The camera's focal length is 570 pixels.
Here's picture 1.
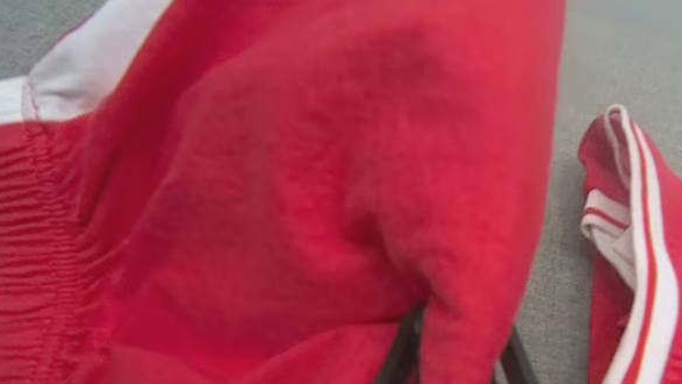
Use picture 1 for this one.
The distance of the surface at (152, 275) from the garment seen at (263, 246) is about 3.6 cm.
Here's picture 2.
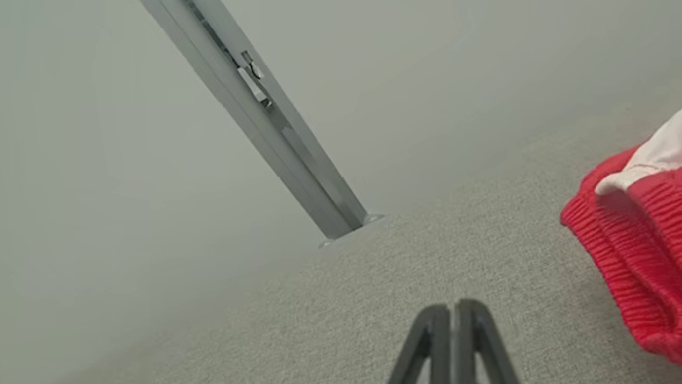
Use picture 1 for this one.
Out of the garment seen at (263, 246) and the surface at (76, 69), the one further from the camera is the surface at (76, 69).
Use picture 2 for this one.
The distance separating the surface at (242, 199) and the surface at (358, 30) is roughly 28.3 cm.
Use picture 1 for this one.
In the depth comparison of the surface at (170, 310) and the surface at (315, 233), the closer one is the surface at (315, 233).
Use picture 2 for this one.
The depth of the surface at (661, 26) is 65.1 cm.
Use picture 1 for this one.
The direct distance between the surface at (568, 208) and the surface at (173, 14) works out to 15.6 cm.
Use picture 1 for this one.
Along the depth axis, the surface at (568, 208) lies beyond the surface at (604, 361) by 5.5 cm.
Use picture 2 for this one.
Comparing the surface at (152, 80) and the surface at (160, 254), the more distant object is the surface at (160, 254).
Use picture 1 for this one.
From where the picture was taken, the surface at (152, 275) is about 13.6 cm away.
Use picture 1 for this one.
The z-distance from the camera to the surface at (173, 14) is 13.4 cm.
